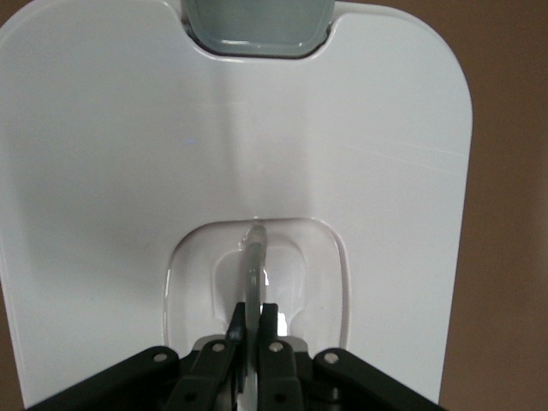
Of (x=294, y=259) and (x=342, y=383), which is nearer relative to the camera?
(x=342, y=383)

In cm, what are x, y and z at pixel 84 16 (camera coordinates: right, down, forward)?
(-10.4, -10.4, 17.7)

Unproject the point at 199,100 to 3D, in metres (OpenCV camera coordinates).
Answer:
(-0.045, -0.063, 0.191)

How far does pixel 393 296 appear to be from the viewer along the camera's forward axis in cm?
24.7

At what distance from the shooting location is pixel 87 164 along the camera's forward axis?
195 mm

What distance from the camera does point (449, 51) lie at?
215 mm

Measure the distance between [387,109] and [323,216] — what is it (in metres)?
0.081

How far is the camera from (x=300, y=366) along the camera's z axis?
11.4cm

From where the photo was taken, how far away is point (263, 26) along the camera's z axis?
177 mm

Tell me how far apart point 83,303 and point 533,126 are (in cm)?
41.8

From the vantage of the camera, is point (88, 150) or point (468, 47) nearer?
point (88, 150)

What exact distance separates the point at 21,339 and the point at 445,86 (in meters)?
0.317

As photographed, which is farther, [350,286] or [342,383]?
[350,286]

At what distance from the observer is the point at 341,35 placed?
19.4 cm

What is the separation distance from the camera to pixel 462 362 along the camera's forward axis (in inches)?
14.31

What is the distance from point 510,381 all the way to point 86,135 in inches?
19.40

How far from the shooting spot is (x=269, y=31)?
17.9cm

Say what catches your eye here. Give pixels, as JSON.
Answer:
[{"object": "thin clear handle", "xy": [255, 258]}]
